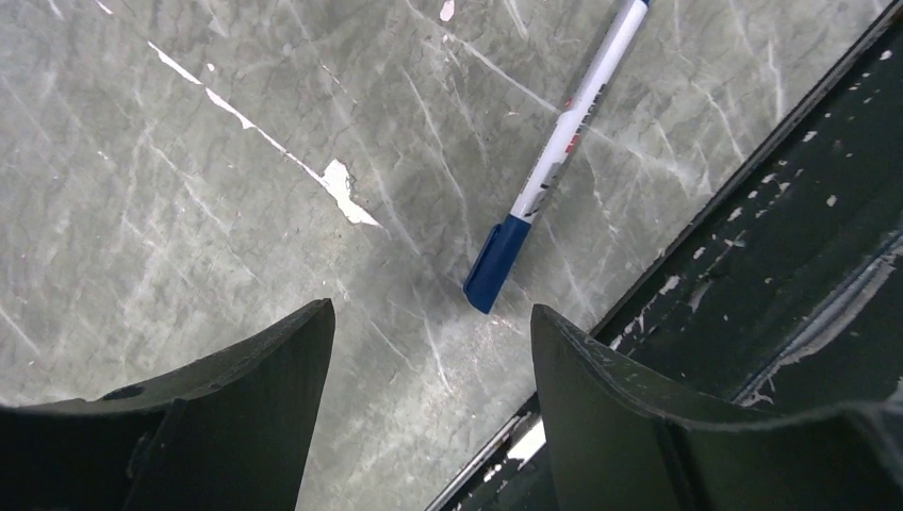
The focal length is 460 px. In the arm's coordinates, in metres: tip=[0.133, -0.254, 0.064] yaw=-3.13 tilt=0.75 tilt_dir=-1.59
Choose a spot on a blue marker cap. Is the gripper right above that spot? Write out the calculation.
Blue marker cap: pixel (506, 238)
Going straight down, the gripper lands at: (432, 282)
Error right in the picture ≈ 0.030 m
Error up in the picture ≈ 0.021 m
Picture right, in the arm's axes = (cos(yaw), sin(yaw)) = (cos(-3.13), sin(-3.13)) = (-1.000, -0.012)
Picture up, in the arm's axes = (-sin(yaw), cos(yaw)) = (0.012, -1.000)
Move = error right · picture right + error up · picture up = 0.030 · (-1.000, -0.012) + 0.021 · (0.012, -1.000) = (-0.030, -0.021) m
New position = tip + move = (0.133, -0.254) + (-0.030, -0.021) = (0.103, -0.275) m
Distance to move = √((-0.030)² + (-0.021)²) = 0.037 m
Lined up (within 0.02 m)? 0.037 ≥ 0.02, so no
